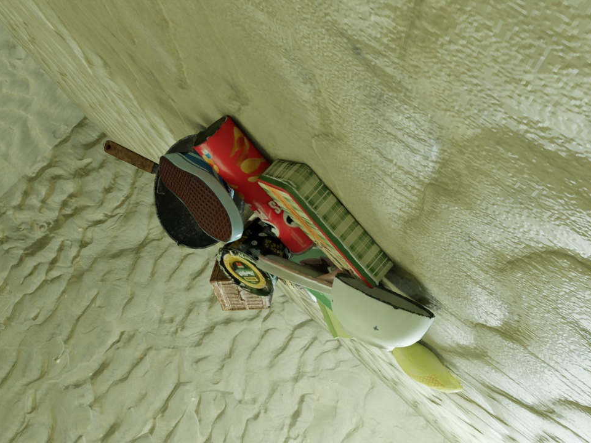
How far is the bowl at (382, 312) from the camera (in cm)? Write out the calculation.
Opposite edges: (330, 294), (427, 330)
Actual size parallel to the image plane ~ 15.0 cm
Size in the image = sqrt((427 - 330)**2 + (330 - 294)**2) = 103 px
Focal length ~ 560 px
Distance from the camera = focal length * actual size / size in the image = 560 * 15.0 / 103 = 81.6 cm
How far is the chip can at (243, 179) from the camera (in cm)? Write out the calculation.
Opposite edges: (205, 129), (314, 244)
Actual size parallel to the image plane ~ 23.6 cm
Size in the image = sqrt((314 - 205)**2 + (244 - 129)**2) = 158 px
Distance from the camera = focal length * actual size / size in the image = 560 * 23.6 / 158 = 83.6 cm
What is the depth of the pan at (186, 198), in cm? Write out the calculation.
Opposite edges: (113, 141), (194, 248)
Actual size parallel to the image plane ~ 24.7 cm
Size in the image = sqrt((194 - 113)**2 + (248 - 141)**2) = 134 px
Distance from the camera = focal length * actual size / size in the image = 560 * 24.7 / 134 = 103.2 cm
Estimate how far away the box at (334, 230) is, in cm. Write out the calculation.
Opposite edges: (272, 163), (382, 279)
Actual size parallel to the image plane ~ 22.2 cm
Size in the image = sqrt((382 - 272)**2 + (279 - 163)**2) = 160 px
Distance from the camera = focal length * actual size / size in the image = 560 * 22.2 / 160 = 77.7 cm
